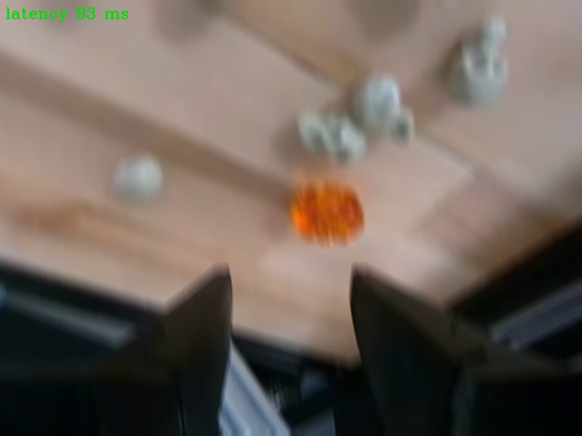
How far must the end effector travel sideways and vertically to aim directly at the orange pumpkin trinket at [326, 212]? Right: 1.0 cm / up: 1.4 cm.
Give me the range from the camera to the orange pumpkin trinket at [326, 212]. 12.2 cm.
